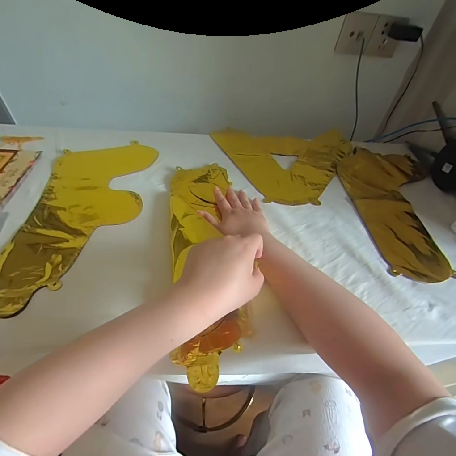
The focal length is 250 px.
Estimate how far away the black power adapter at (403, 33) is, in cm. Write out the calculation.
Edges: (389, 29), (421, 36)
Actual size ≈ 8.7 cm
Size in the image = √((421 − 389)² + (36 − 29)²) = 33 px
Depth = focal length × actual size / size in the image = 250 × 8.7 / 33 = 65.9 cm
